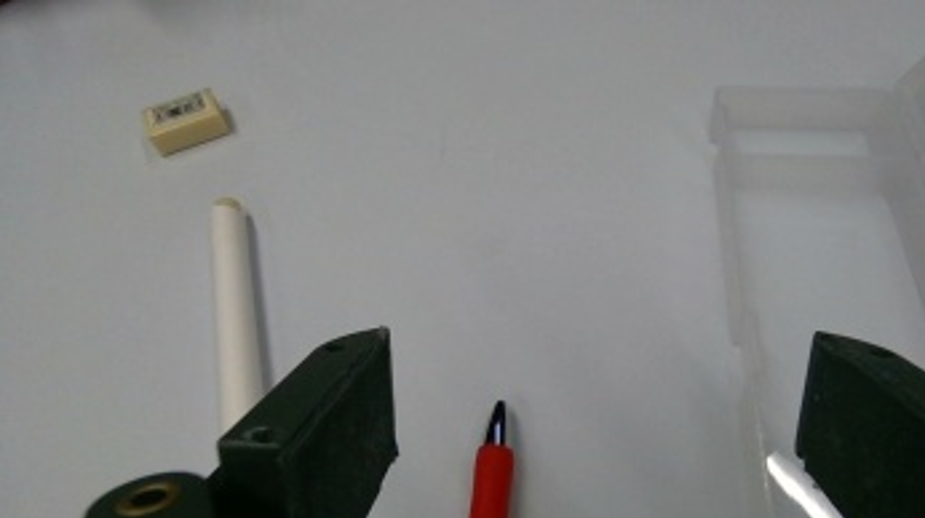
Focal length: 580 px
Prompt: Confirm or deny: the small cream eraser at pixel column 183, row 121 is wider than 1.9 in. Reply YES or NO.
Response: NO

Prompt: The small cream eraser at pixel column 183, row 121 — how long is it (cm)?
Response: Probably 3.2 cm.

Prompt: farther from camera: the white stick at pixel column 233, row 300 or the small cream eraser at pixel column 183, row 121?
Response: Probably the small cream eraser.

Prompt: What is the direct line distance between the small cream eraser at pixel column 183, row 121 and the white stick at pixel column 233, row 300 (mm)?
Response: Somewhere around 113 mm.

